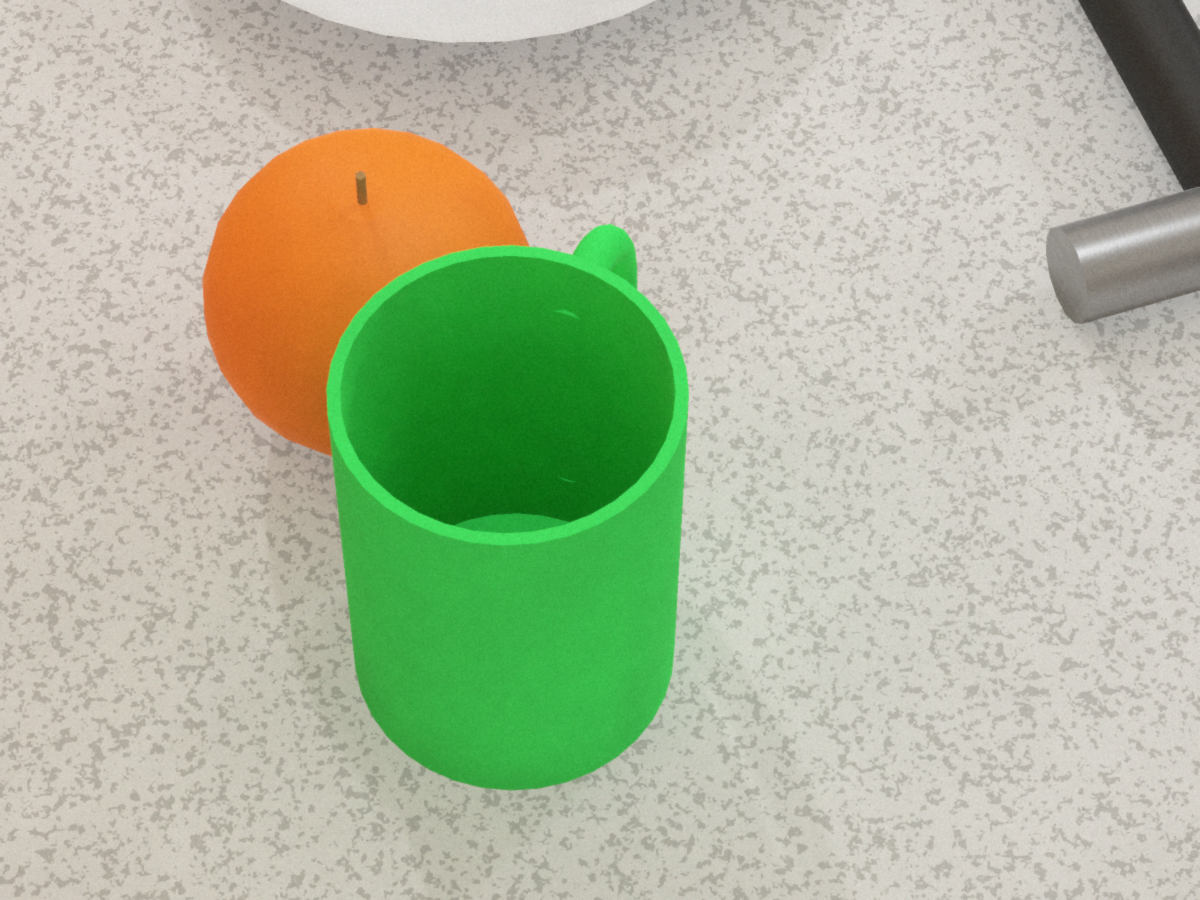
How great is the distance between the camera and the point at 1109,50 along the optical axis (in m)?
0.906

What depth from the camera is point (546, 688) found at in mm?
751

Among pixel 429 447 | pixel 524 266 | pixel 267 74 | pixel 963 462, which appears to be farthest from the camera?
pixel 267 74

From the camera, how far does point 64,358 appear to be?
861 mm

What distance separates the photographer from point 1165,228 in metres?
0.854

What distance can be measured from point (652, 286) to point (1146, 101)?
0.478ft

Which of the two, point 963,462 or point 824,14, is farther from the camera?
point 824,14

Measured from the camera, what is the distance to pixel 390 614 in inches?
29.21

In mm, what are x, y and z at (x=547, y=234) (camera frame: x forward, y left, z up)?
(884, 14, 58)

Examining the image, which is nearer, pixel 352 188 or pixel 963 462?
pixel 352 188

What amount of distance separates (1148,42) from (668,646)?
23.3 cm

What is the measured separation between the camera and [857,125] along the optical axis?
90.6 cm

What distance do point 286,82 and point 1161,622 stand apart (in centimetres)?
28.7

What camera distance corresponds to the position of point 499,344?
76.8 cm

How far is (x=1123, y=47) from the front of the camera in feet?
2.947

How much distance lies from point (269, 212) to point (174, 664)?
115 mm

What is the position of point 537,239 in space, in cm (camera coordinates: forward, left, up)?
(88.3, 1.7, 5.7)
